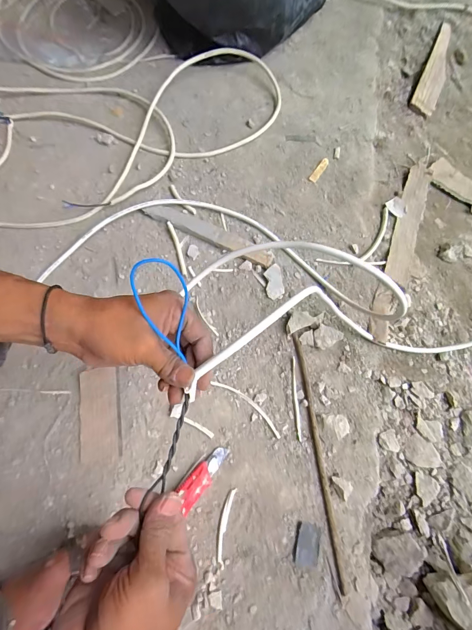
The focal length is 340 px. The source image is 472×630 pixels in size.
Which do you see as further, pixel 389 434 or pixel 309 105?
pixel 309 105

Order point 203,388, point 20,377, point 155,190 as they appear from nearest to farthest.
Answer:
point 203,388 → point 20,377 → point 155,190

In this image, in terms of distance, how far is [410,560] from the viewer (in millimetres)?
479

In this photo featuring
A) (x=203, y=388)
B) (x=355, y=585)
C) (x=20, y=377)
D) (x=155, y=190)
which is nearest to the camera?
(x=203, y=388)

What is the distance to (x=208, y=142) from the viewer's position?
0.694 meters

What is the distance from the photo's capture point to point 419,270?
1.999 feet

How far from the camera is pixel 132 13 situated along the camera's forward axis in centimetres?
81.4

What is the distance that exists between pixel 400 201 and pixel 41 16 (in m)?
0.919

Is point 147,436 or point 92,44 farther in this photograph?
point 92,44

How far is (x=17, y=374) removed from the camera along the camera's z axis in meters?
0.538

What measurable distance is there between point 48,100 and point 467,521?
3.580ft

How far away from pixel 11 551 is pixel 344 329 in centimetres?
57.6

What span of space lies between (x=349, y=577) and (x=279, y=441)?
19.3 cm

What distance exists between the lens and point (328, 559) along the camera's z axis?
46.2 cm

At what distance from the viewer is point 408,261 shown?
0.614 meters

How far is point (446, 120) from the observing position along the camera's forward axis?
2.506ft

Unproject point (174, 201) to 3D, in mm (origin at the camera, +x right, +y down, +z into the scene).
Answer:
(-116, -214, 634)

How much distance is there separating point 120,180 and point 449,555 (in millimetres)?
835

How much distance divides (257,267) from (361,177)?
11.59 inches

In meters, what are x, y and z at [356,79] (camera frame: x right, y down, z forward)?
(0.274, -0.533, 0.764)

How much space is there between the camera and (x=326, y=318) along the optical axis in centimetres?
56.8

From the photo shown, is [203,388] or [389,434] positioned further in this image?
[389,434]

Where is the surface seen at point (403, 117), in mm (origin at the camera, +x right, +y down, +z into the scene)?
(376, -443, 754)
